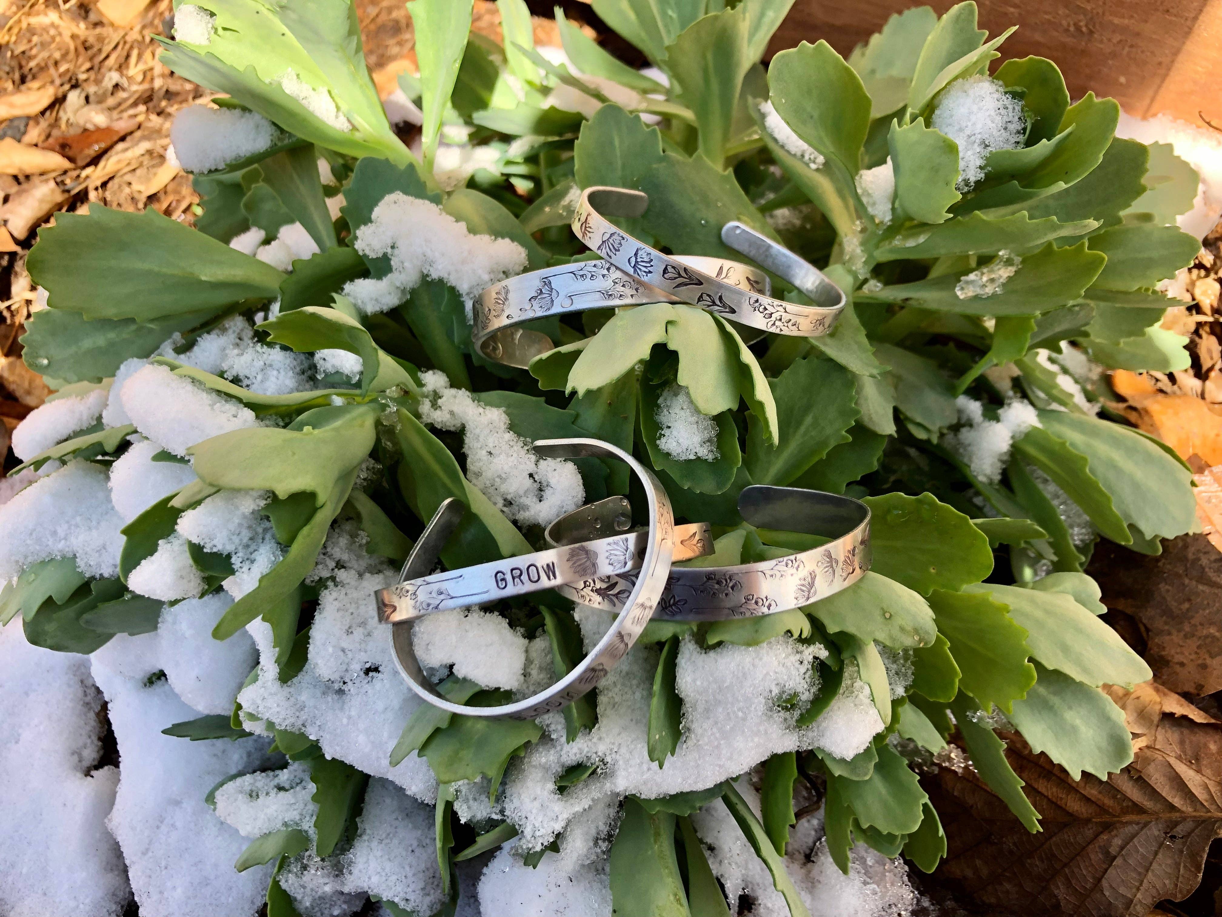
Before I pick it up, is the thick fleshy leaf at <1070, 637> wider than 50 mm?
No.

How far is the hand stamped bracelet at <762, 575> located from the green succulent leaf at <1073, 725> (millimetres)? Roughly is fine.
About 79 mm.

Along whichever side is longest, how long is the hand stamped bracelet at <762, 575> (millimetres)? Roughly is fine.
About 56 mm.

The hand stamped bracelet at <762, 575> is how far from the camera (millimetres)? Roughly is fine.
About 205 mm.

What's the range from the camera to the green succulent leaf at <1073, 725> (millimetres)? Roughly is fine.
About 233 mm.

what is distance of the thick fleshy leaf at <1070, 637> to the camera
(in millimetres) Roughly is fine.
About 230 mm.

